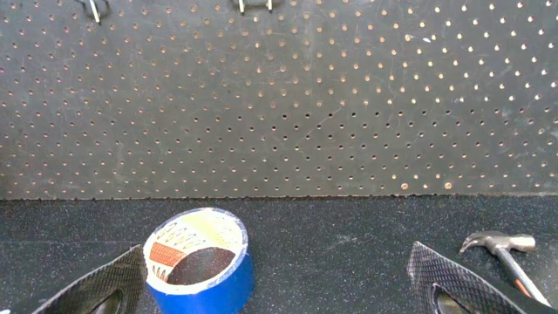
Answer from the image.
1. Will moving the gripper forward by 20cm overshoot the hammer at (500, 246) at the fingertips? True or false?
true
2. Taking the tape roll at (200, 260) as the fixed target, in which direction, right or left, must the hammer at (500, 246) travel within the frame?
left
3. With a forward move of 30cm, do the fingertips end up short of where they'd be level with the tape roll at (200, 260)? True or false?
false
